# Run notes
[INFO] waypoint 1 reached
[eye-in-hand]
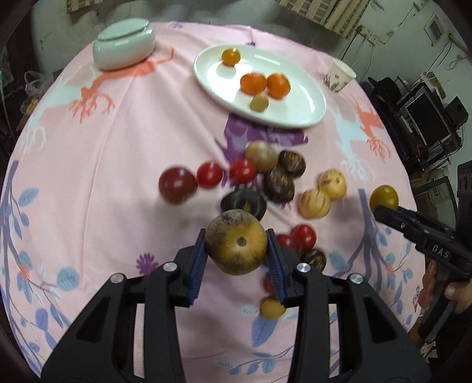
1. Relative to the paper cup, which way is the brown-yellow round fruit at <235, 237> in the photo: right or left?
left
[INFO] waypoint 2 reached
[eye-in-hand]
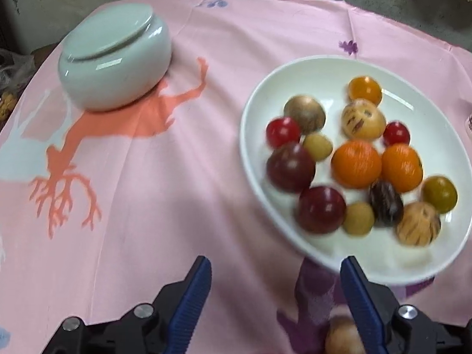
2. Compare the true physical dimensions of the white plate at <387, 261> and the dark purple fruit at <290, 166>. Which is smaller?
dark purple fruit
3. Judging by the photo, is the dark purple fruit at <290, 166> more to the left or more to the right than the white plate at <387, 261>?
left
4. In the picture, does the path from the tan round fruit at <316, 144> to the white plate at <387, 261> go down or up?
down
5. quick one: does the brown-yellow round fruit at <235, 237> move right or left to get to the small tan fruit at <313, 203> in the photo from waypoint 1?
right
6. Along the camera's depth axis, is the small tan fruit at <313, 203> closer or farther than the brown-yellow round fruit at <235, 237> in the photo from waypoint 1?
farther
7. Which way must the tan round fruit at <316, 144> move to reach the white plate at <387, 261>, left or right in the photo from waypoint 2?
right
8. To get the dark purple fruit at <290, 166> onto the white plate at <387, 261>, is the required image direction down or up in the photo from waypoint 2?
down
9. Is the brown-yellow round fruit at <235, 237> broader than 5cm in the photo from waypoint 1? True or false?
false
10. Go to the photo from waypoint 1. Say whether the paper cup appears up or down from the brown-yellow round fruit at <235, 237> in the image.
up
